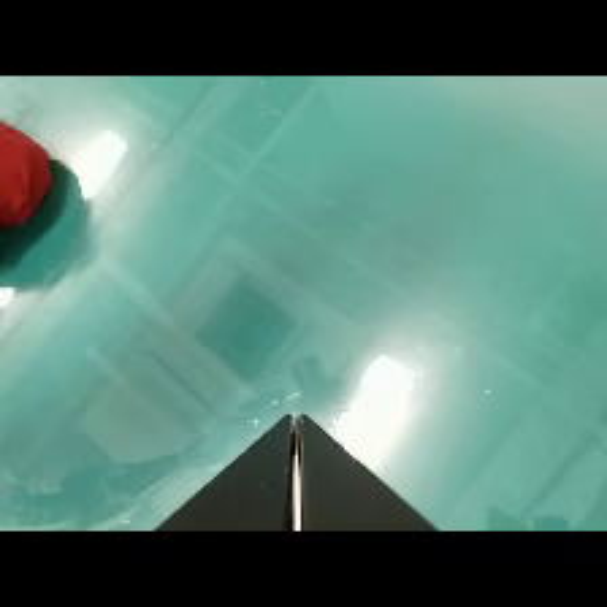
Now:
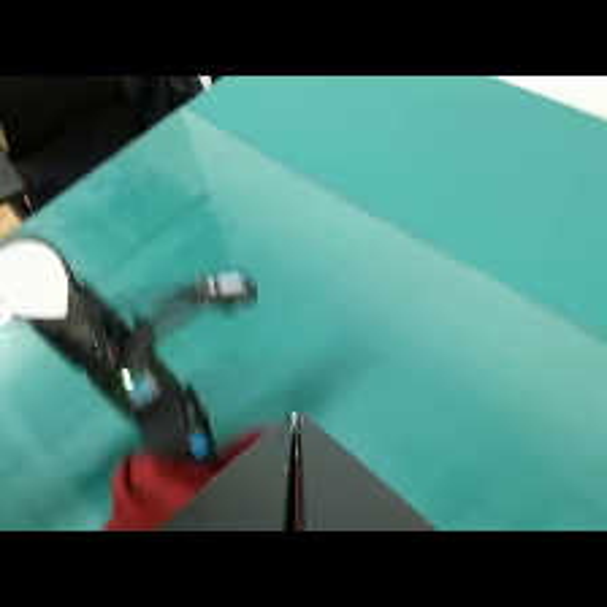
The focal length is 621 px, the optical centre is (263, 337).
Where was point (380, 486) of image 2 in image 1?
on the gripper
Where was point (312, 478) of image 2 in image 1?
on the gripper
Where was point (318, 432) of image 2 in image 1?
on the gripper
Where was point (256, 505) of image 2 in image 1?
on the gripper
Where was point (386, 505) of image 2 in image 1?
on the gripper
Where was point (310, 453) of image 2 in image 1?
on the gripper
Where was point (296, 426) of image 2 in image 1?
on the gripper
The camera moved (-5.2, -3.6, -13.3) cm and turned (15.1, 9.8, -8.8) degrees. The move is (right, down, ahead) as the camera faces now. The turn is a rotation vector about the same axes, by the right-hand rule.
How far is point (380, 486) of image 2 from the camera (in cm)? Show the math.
Same point in image 1: it moves with the camera, so can't triangulate
Depth by eye ≈ 12.1 cm
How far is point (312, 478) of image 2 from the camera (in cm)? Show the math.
Same point in image 1: it moves with the camera, so can't triangulate
Depth by eye ≈ 12.6 cm
